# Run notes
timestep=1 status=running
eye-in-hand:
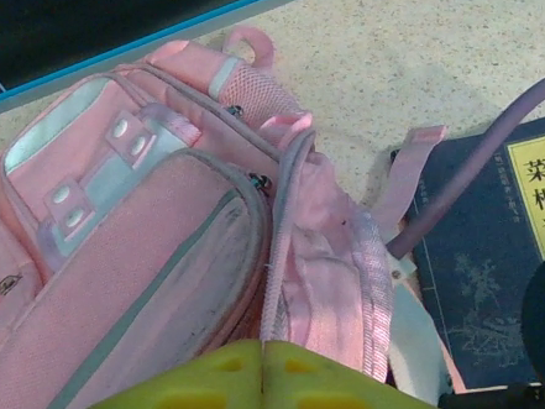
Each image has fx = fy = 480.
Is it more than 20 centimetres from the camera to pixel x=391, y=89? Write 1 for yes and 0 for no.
1
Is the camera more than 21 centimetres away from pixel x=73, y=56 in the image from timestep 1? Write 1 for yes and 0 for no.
1
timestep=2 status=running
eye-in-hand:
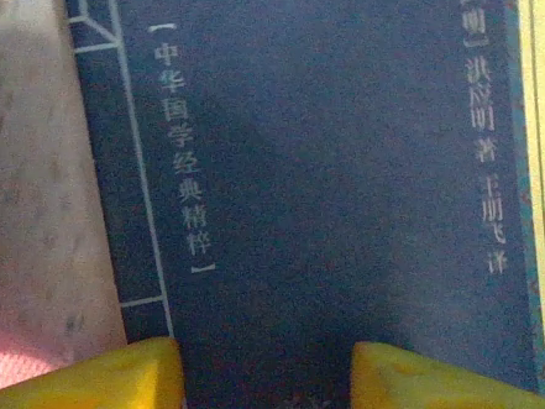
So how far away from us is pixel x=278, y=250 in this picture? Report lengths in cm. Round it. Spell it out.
nine centimetres
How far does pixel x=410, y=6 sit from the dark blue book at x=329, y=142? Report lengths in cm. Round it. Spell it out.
three centimetres
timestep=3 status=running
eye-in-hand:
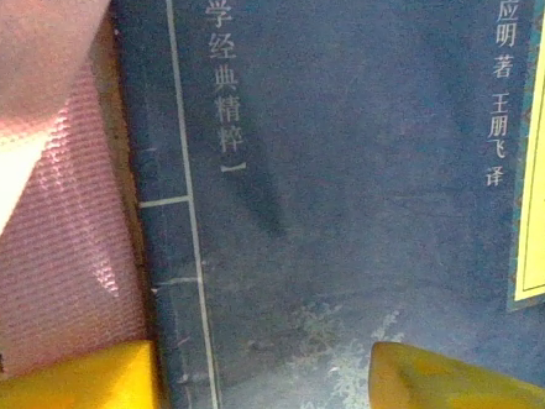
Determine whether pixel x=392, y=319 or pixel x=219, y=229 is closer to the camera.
pixel x=219, y=229
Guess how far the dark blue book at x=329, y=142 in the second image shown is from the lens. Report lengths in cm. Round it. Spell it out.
nine centimetres
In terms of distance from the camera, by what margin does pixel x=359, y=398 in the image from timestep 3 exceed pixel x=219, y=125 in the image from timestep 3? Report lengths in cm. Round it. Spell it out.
three centimetres
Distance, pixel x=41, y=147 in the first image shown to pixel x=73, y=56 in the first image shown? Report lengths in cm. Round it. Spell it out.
twenty-one centimetres
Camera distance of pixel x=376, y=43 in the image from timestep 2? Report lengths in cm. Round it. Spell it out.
nine centimetres
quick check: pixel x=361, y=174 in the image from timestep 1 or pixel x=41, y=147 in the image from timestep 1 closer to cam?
pixel x=41, y=147 in the image from timestep 1
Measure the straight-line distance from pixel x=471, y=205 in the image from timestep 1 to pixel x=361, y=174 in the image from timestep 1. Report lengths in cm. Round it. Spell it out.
nine centimetres
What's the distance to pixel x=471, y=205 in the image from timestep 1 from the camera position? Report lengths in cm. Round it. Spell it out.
thirty-seven centimetres
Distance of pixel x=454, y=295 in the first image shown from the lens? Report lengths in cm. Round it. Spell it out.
thirty-four centimetres
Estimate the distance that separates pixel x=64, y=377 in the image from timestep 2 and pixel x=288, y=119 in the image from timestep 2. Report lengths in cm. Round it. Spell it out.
six centimetres
